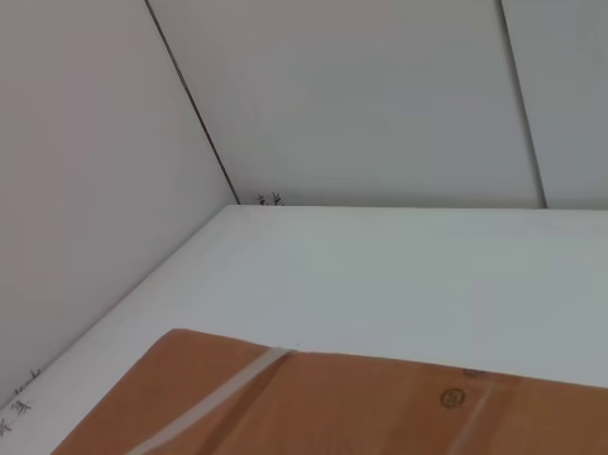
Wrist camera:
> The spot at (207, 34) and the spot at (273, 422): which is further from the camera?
spot at (207, 34)
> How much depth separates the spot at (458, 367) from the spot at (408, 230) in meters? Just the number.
0.206
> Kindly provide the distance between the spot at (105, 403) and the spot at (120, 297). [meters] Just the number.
0.199
